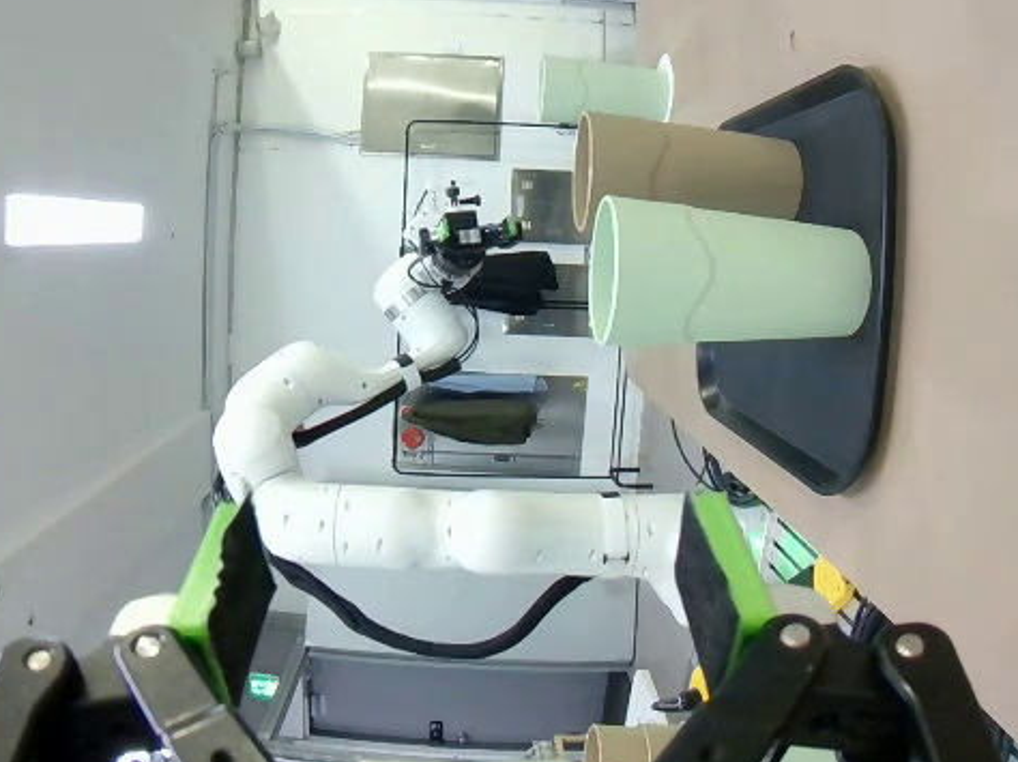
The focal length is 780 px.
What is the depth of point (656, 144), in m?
0.507
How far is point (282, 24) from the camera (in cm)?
455.8
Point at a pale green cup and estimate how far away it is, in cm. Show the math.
Position in the image: (681, 273)
Endpoints: (724, 340), (736, 214)
Apparent size = √((736 − 724)² + (340 − 214)²) = 127 px
Physical size ≈ 7.2 cm
Depth = focal length × physical size ÷ apparent size = 780 × 7.2 ÷ 127 = 44.2 cm
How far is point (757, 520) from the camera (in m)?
0.881
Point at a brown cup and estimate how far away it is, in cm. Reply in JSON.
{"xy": [634, 157], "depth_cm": 50.3}
